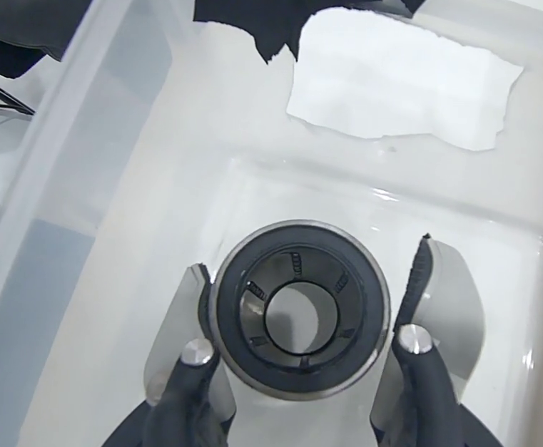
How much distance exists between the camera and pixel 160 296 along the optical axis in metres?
0.170

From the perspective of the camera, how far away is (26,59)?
0.422 metres

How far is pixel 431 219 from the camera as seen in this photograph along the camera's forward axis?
168 mm

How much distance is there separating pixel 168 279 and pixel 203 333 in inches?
3.21

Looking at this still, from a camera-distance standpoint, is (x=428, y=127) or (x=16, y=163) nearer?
(x=16, y=163)

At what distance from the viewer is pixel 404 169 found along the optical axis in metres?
0.156

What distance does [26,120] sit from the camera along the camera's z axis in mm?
525

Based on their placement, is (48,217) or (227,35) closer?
(48,217)

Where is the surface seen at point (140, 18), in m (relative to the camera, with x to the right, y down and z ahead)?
(-0.036, -0.057, 0.105)

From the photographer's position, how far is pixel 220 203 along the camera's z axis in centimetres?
18.3

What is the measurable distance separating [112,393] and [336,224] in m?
0.132

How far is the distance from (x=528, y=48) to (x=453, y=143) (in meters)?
0.047

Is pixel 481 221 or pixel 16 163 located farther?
pixel 481 221

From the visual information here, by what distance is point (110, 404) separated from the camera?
0.157 meters

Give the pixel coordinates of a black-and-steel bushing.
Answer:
(364, 310)

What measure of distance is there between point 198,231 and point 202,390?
0.355ft

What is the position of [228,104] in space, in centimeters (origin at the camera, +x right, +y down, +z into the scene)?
(-1.9, -5.1, 15.8)

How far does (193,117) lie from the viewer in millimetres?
169
